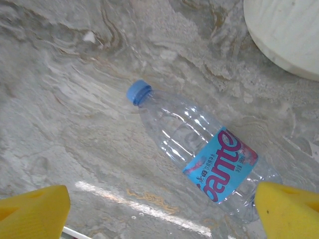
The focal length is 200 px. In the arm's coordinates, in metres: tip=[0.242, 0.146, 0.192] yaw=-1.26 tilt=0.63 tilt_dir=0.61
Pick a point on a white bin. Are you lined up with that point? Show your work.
White bin: pixel (289, 30)
Where the gripper would land if it went straight down: (184, 169)
Gap right in the image ≈ 0.106 m
Gap up in the image ≈ 0.131 m
Image right, in the arm's axes = (cos(yaw), sin(yaw)) = (cos(-1.26), sin(-1.26)) = (0.306, -0.952)
Image up, in the arm's axes = (-sin(yaw), cos(yaw)) = (0.952, 0.306)
Move = gap right * image right + gap up * image up = 0.106 * (0.306, -0.952) + 0.131 * (0.952, 0.306) = (0.157, -0.061) m
New position = tip + move = (0.242, 0.146) + (0.157, -0.061) = (0.399, 0.085) m
Distance to move = sqrt(0.157^2 + (-0.061)^2) = 0.168 m
Lined up (within 0.02 m)? 0.168 >= 0.02, so no
